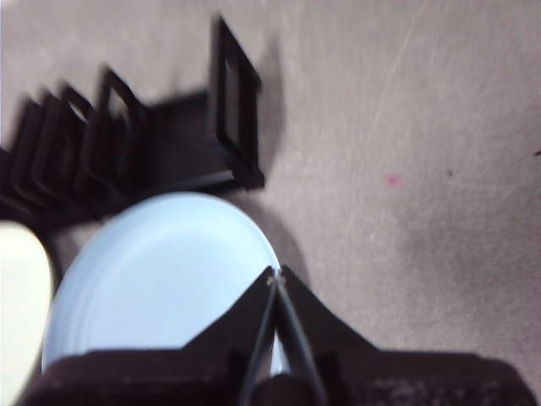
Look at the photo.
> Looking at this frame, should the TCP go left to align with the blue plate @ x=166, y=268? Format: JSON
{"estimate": true}
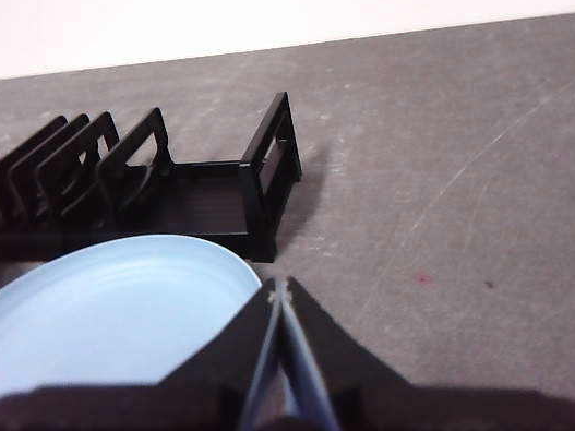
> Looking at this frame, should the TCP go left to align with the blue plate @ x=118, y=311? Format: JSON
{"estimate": true}
